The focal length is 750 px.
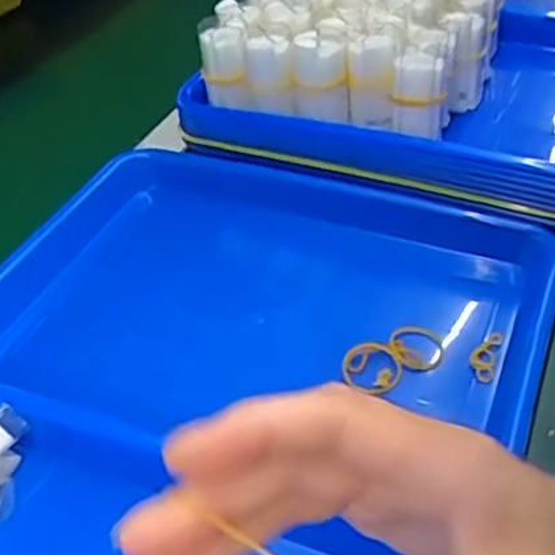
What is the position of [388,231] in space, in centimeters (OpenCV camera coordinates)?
(7.6, -3.1, 51.2)

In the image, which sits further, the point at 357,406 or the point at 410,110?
the point at 410,110

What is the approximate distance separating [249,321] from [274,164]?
137 mm

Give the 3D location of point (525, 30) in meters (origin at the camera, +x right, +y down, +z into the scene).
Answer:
(0.213, -0.211, 0.645)

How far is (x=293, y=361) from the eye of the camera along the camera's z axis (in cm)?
61.2

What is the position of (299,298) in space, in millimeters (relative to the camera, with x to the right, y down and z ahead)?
(18, 16, 582)

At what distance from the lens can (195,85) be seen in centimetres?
55.9

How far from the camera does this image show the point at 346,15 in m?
0.544

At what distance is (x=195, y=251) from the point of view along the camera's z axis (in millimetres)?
587

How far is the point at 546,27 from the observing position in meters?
0.649

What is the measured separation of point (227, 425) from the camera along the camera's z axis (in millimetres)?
197

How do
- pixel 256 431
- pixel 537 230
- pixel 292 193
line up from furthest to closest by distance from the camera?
1. pixel 292 193
2. pixel 537 230
3. pixel 256 431

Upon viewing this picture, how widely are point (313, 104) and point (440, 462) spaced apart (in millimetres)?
368

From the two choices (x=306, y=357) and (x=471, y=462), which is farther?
(x=306, y=357)

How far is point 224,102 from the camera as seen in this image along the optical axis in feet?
1.808

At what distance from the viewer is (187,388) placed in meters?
0.634

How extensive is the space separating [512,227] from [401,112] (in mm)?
108

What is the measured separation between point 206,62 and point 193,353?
0.764ft

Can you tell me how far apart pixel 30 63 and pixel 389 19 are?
1.688ft

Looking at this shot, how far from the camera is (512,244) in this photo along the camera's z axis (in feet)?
1.591

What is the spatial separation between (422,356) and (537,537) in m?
0.224

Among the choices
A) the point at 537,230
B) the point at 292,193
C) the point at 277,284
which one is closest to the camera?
the point at 537,230

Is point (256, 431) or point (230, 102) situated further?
point (230, 102)
